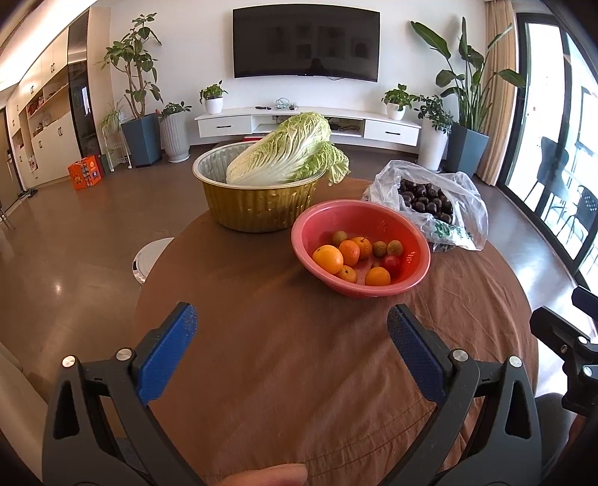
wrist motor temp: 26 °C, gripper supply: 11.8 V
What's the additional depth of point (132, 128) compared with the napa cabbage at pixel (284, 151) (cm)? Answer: 134.7 centimetres
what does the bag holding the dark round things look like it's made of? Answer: clear thin plastic
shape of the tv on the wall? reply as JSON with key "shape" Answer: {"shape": "rectangular"}
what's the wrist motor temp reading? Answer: The wrist motor temp reads 26 °C.
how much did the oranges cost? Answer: The photo doesn't show what they cost, so I can't tell.
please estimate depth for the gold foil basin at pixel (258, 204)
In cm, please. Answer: 35.0 centimetres
